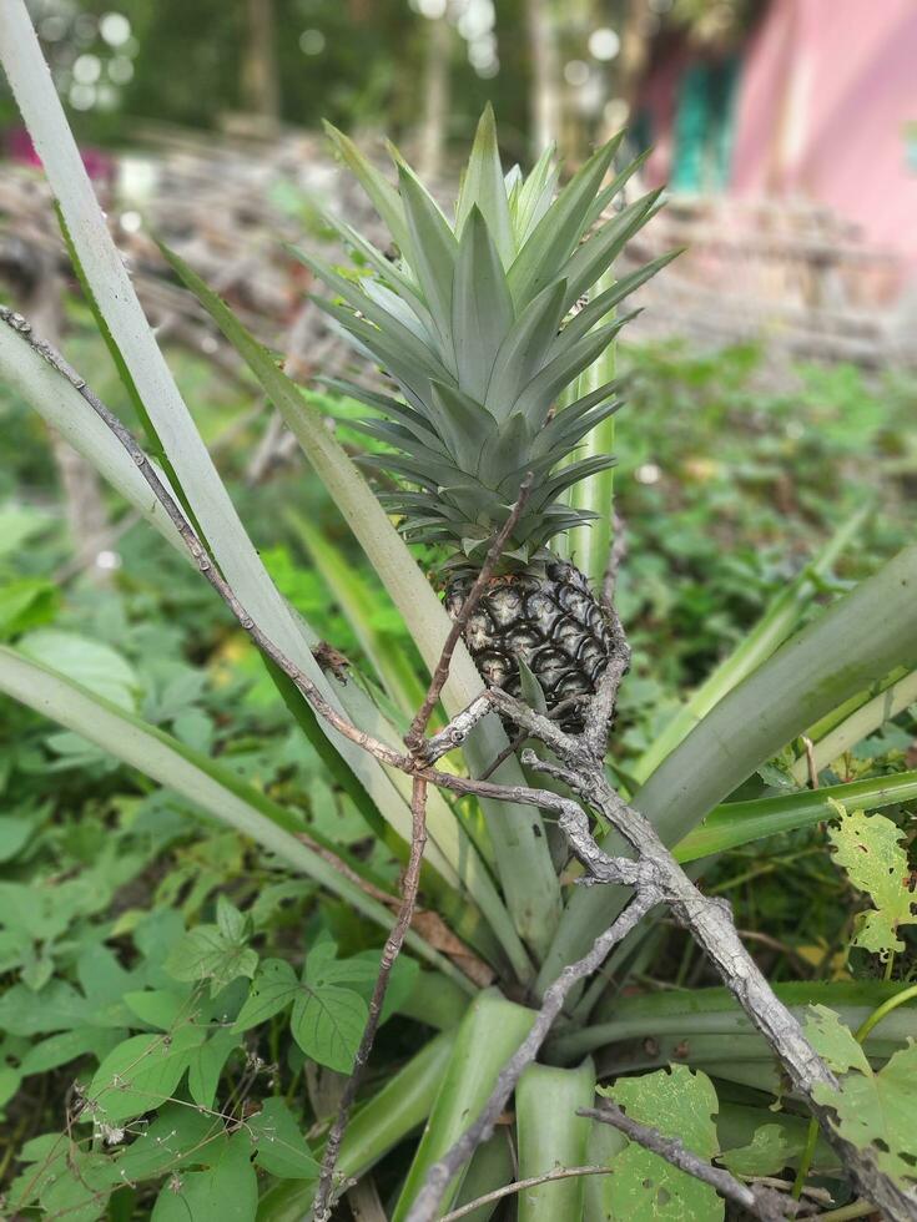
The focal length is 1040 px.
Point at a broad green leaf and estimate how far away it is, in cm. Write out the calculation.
Location: (85, 663)
Edges: (28, 635), (139, 691)
Size in pixels = √((139 - 28)² + (691 - 635)²) = 124 px
Real size ≈ 10.3 cm
Depth = focal length × real size / size in pixels = 1040 × 10.3 / 124 = 86.4 cm
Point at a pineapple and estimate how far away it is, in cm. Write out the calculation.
Location: (494, 387)
Edges: (484, 112), (569, 726)
Size in pixels = √((569 - 484)² + (726 - 112)²) = 620 px
Real size ≈ 30.5 cm
Depth = focal length × real size / size in pixels = 1040 × 30.5 / 620 = 51.2 cm
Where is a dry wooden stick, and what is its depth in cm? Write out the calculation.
Location: (464, 616)
Edges: (409, 746), (529, 471)
Size in pixels = √((529 - 409)² + (746 - 471)²) = 300 px
Real size ≈ 12.7 cm
Depth = focal length × real size / size in pixels = 1040 × 12.7 / 300 = 44.0 cm
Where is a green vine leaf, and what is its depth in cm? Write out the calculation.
Location: (216, 950)
Edges: (175, 979), (251, 923)
Size in pixels = √((251 - 175)² + (979 - 923)²) = 94 px
Real size ≈ 4.8 cm
Depth = focal length × real size / size in pixels = 1040 × 4.8 / 94 = 53.1 cm
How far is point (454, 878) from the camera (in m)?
0.565
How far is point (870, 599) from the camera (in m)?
0.402
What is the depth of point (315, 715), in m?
0.513
